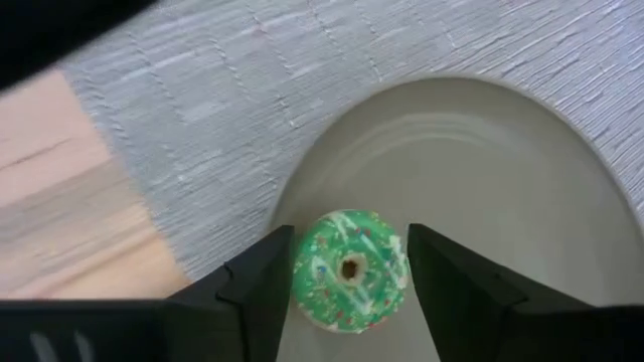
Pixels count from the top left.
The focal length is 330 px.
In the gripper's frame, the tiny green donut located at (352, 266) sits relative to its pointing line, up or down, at 2 cm down.
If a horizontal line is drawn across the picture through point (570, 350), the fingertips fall above it.
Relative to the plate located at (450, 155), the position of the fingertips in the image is lower.
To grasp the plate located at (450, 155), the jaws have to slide right.
